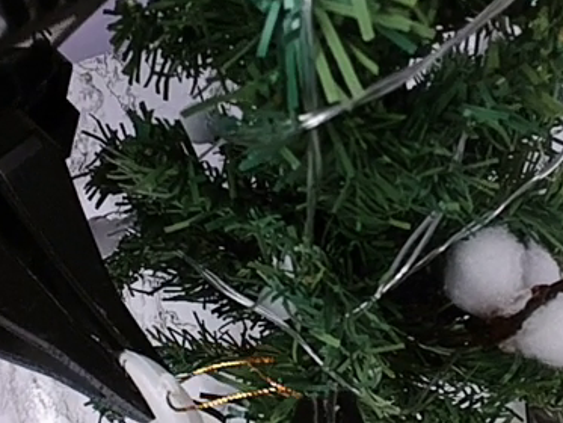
The spot at [376, 32] appears at a camera distance of 9 cm.
From where the picture was taken, the spot at [550, 171] is about 16 cm away.
Measured from the camera, the closer of the spot at [284, 52] and the spot at [501, 136] is the spot at [284, 52].
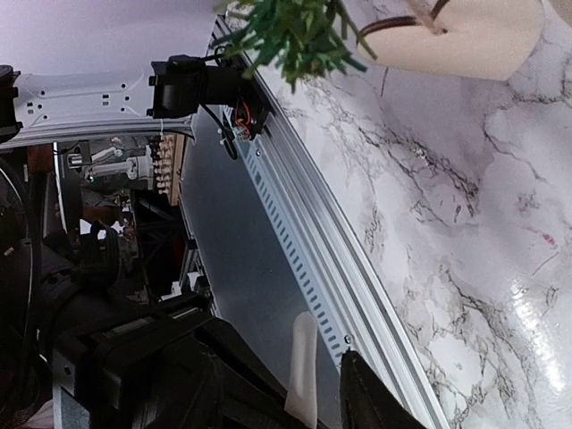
The spot at [391, 381] appears at a camera distance of 26 cm.
From where the picture was taken, the spot at [219, 74] is about 42 cm away.
Measured from the camera, the closer of the spot at [222, 149] and the spot at [405, 301] is the spot at [405, 301].
